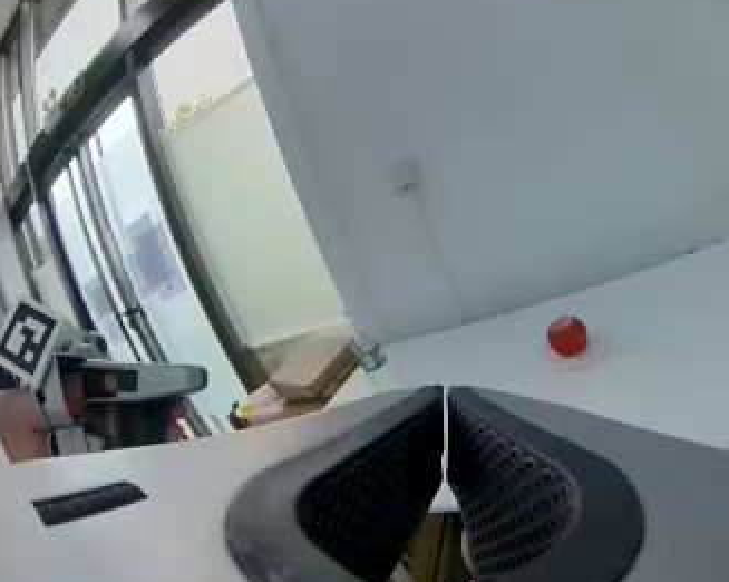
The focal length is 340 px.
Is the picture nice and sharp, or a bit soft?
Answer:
It is a bit soft and blurry, with bright daylight at the windows.
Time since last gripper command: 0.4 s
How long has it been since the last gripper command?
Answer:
0.4 s
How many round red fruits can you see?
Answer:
Just one
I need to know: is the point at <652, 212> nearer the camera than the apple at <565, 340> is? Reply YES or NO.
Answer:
NO.
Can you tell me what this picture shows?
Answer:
A tilted view past two black gripper fingers shows a white surface with a red, apple-like object on a small plate, a plain wall, tall windows and some cardboard boxes.
